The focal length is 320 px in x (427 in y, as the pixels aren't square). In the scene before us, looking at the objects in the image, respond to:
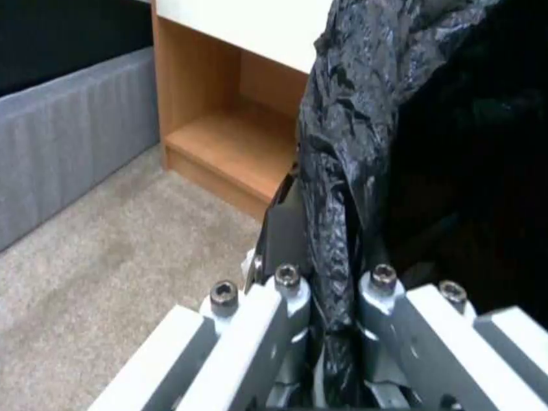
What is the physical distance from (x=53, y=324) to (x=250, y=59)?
65.9cm

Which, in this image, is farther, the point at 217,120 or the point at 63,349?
the point at 217,120

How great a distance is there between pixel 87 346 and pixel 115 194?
0.288 meters

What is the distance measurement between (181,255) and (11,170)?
29.7 cm

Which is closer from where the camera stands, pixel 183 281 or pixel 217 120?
pixel 183 281

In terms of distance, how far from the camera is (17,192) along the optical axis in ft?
1.829

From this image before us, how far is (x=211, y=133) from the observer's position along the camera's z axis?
78.5 centimetres

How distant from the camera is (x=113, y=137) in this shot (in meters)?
0.716

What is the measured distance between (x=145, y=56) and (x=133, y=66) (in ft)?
0.140

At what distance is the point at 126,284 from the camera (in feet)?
1.792

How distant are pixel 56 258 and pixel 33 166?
0.425 feet

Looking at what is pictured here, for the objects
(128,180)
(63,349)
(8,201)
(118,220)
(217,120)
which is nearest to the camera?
(63,349)

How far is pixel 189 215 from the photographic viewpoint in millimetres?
676

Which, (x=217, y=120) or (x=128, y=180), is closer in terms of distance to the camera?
(x=128, y=180)

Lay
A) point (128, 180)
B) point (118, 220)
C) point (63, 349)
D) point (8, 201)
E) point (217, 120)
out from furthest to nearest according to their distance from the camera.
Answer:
point (217, 120)
point (128, 180)
point (118, 220)
point (8, 201)
point (63, 349)

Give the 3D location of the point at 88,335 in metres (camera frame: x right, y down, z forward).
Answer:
(-0.277, 0.146, 0.481)

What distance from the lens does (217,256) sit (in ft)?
2.040

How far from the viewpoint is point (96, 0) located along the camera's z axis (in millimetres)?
618

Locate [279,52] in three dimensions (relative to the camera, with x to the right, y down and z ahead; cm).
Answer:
(0.9, -19.3, 52.9)

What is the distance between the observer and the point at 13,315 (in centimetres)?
48.9

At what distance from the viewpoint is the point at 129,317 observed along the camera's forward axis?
0.509m

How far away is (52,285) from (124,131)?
31.0 cm

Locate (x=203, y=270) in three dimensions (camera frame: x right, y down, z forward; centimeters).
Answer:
(-13.1, 9.0, 59.6)
